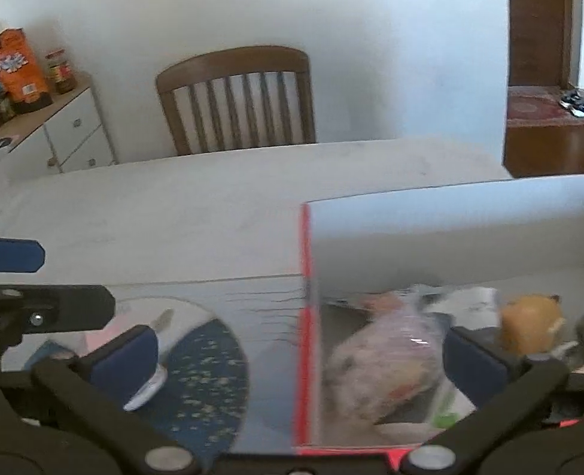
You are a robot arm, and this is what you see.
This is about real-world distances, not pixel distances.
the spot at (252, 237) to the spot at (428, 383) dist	290 mm
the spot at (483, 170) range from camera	556 mm
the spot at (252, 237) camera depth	511 mm
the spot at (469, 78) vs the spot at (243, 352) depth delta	819 mm
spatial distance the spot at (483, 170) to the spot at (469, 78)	796 mm
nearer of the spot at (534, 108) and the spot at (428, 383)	the spot at (428, 383)
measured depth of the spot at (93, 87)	1288 mm
